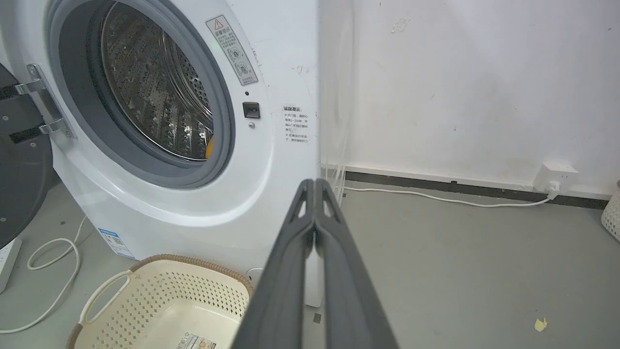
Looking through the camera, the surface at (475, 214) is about 0.807 meters away.
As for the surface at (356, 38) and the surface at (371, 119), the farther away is the surface at (371, 119).
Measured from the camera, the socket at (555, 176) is 0.759 meters away.
